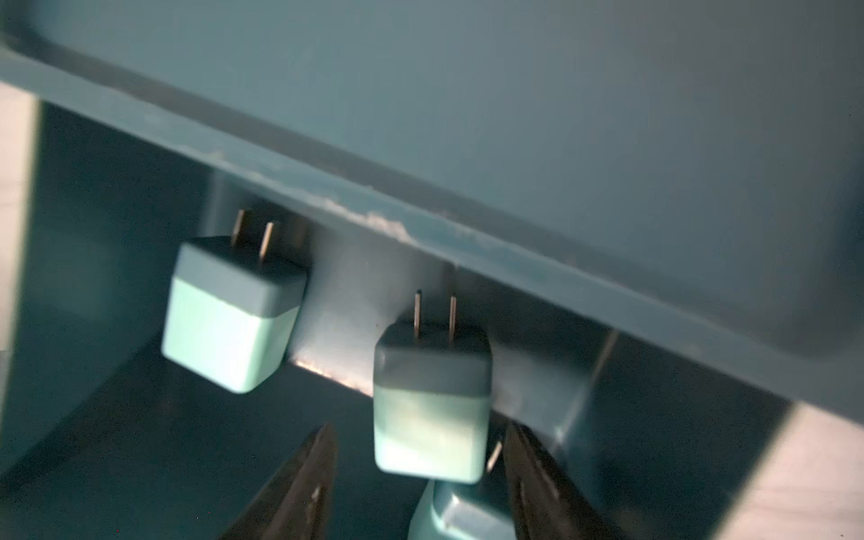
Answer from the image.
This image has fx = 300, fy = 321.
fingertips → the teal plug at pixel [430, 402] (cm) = 1.1
